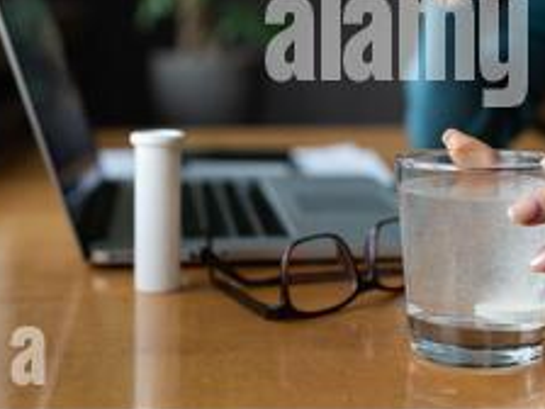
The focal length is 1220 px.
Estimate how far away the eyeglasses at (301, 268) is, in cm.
74.1
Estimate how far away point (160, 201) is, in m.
0.72
